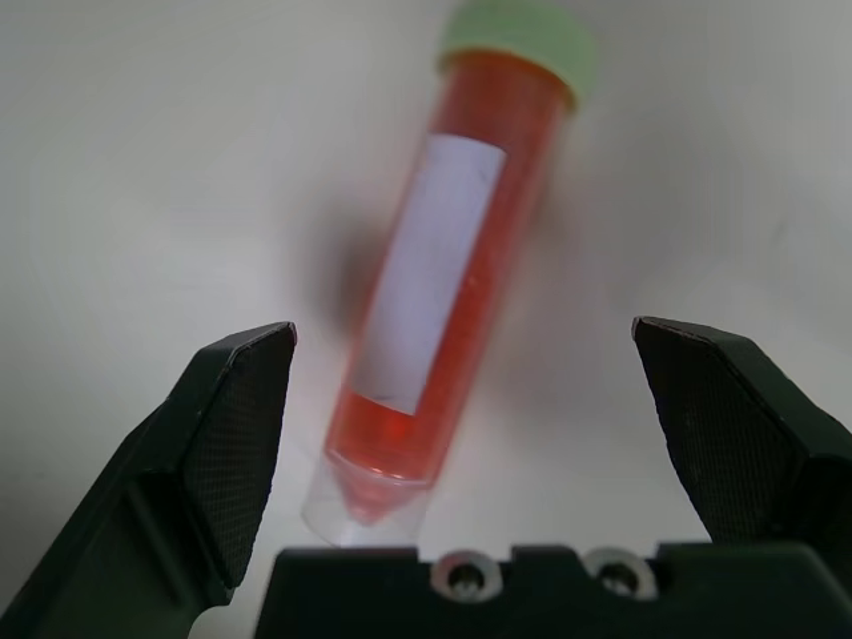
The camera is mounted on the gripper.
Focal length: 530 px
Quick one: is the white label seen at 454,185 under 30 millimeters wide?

yes

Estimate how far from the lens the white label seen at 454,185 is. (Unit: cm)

10.4 centimeters

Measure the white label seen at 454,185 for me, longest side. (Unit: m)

0.056 meters

